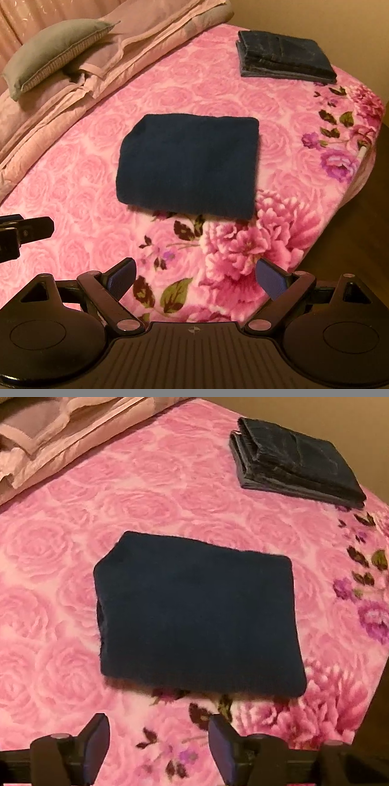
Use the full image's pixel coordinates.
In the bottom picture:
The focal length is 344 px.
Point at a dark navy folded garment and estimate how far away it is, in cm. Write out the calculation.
Location: (197, 614)
Edges: (96, 606), (295, 625)
Apparent span = sqrt((295 - 96)**2 + (625 - 606)**2) = 200 px
Real span ~ 29.2 cm
Distance from the camera = focal length * real span / apparent span = 344 * 29.2 / 200 = 50.2 cm
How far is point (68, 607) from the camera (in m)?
0.50
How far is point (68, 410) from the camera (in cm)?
56.3
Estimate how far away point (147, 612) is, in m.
0.47
